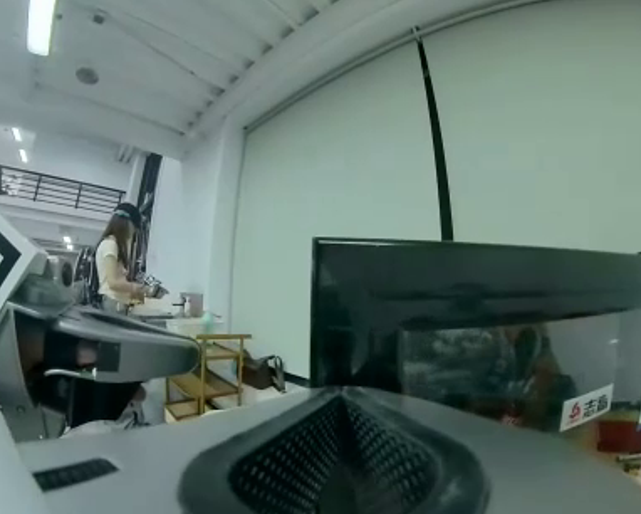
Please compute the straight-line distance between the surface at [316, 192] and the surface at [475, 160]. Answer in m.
approx. 0.926 m
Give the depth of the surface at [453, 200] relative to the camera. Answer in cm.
approx. 102.5 cm
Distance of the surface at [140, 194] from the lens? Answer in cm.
approx. 549.2 cm
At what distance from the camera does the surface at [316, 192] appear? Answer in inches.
approx. 61.3 in
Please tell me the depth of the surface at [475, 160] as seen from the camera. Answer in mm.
approx. 966 mm
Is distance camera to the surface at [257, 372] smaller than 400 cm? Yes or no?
yes
